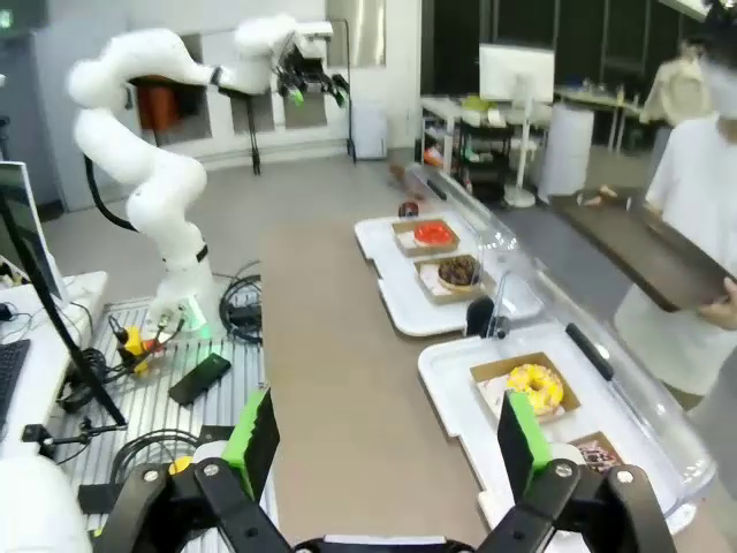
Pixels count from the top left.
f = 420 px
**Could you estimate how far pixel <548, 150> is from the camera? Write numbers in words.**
Three hundred twenty-one centimetres.

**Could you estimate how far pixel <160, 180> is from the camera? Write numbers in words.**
Seventy-six centimetres.

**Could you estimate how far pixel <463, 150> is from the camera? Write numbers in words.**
Three hundred nine centimetres.

